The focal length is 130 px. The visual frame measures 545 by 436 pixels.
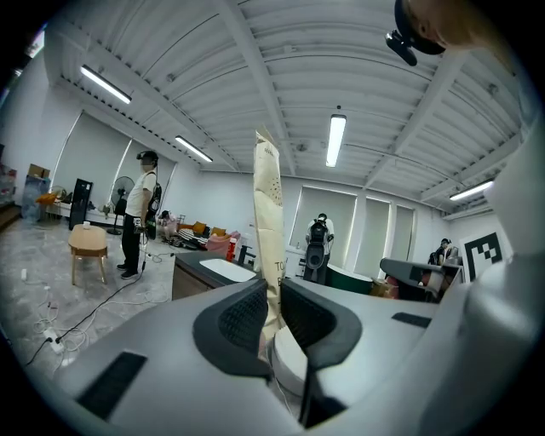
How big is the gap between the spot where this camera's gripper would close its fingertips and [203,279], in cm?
89.4

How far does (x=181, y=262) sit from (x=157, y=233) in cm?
365.8

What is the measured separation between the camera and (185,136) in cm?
276.2

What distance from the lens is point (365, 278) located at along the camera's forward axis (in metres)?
2.48

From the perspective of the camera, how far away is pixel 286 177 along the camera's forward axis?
387.0cm

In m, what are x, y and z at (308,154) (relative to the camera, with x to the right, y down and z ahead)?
(0.771, -1.455, 2.731)

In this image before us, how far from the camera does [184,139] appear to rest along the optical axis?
2.32m

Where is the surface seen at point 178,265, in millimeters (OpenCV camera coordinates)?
(-764, 376, 849)

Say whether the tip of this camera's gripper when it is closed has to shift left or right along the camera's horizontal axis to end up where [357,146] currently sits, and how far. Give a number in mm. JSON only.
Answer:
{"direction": "right", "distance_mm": 1357}

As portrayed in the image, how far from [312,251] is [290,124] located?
229.0cm

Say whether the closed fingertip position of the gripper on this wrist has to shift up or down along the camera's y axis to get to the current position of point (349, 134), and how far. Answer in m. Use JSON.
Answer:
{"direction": "up", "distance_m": 1.471}

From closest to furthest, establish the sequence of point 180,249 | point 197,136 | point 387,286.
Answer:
point 387,286
point 197,136
point 180,249

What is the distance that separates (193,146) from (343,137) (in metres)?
3.32

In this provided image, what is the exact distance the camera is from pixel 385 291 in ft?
6.36

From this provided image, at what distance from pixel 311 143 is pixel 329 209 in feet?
6.93

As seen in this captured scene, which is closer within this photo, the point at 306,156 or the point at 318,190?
the point at 306,156

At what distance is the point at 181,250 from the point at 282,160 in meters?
3.64

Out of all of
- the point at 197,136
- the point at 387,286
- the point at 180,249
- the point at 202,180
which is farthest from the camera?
the point at 202,180

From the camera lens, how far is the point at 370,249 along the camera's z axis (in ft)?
9.97

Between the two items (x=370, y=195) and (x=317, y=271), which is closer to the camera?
(x=317, y=271)

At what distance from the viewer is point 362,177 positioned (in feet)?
9.73

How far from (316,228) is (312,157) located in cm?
168.5

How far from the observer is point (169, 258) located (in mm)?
2242

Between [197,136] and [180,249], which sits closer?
[197,136]

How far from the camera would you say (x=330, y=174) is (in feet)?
10.75

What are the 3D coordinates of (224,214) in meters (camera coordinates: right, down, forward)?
(-1.703, -0.127, 4.170)

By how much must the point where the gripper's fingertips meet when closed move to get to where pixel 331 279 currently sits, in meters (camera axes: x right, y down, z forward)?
(1.219, 1.289, 2.400)
